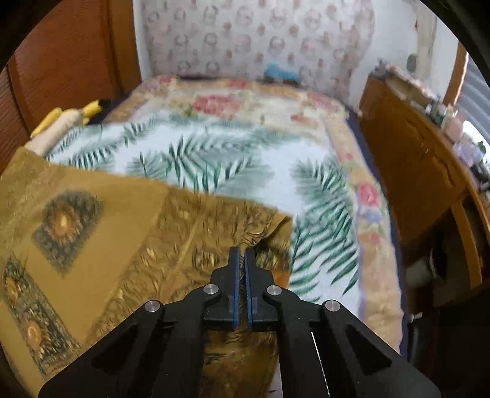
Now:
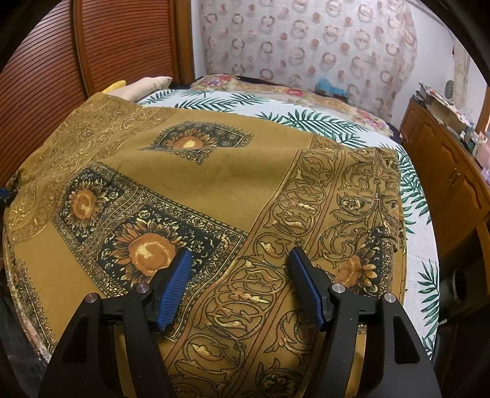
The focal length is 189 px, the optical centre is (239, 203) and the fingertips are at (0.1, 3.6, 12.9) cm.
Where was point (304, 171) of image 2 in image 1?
[141, 264]
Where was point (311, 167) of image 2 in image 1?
[149, 258]
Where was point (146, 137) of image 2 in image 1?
[39, 212]
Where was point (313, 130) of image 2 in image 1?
[191, 169]
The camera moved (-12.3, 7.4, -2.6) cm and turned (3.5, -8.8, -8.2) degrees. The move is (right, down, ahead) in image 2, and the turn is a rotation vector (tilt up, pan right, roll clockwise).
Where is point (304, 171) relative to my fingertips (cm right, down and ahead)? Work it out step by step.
Same point in image 1: (141, 264)
Lens distortion: too large to triangulate
Estimated depth ≈ 15.7 cm
Right of the camera ≈ 5.6 cm
Down from the camera ≈ -2.7 cm
Offset = (right, down, depth) − fingertips = (5.6, -2.7, 15.7) − (0.1, 3.6, 12.9) = (5.5, -6.3, 2.8) cm
Would the fingertips close on that exact spot? no
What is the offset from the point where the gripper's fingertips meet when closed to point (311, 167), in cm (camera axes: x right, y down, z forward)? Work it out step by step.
Same point in image 1: (149, 258)
Lens distortion: too large to triangulate
Estimated depth ≈ 15.8 cm
Right of the camera ≈ 6.4 cm
Down from the camera ≈ -3.1 cm
Offset = (right, down, depth) − fingertips = (6.4, -3.1, 15.8) − (0.1, 3.6, 12.9) = (6.3, -6.7, 2.9) cm
Would the fingertips close on that exact spot? no
